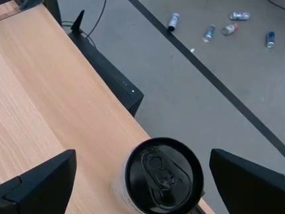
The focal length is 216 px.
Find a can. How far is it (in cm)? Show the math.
Position in the image: (165, 177)
Edge pixels: (126, 160), (196, 202)
Size in pixels = √((196 - 126)² + (202 - 160)²) = 82 px
True size ≈ 5.4 cm
Distance = focal length × true size / size in pixels = 216 × 5.4 / 82 = 14.2 cm
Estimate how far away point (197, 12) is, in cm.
182.2
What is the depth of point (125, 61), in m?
1.528
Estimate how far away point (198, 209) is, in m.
0.421
